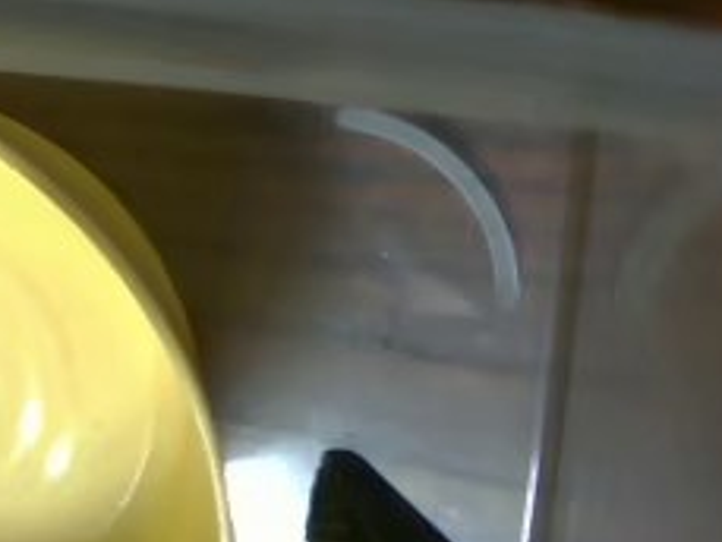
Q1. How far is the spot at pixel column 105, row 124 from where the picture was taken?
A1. I'd say 6.3 inches.

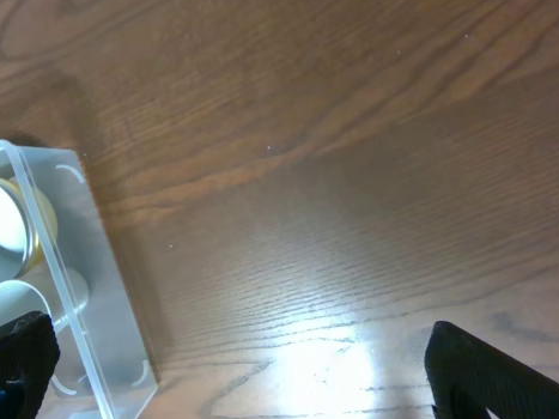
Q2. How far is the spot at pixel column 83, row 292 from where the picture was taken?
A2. I'd say 13.9 inches.

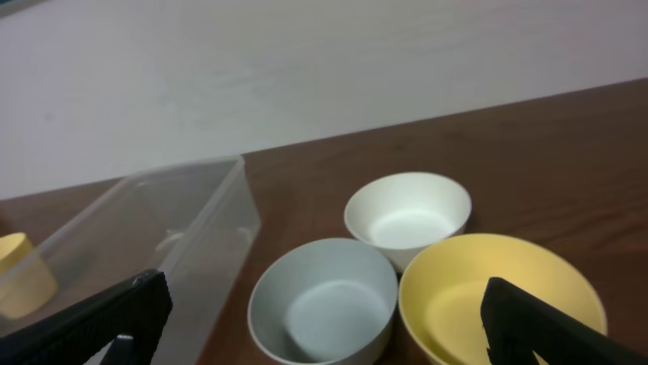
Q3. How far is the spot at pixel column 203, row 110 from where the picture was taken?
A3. I'd say 24.7 inches.

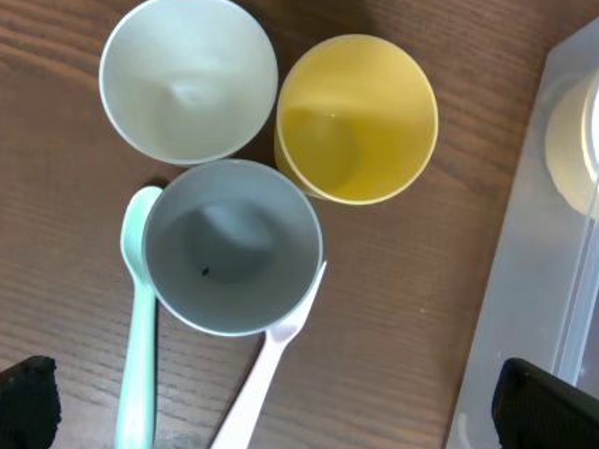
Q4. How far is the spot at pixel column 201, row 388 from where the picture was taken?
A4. I'd say 10.8 inches.

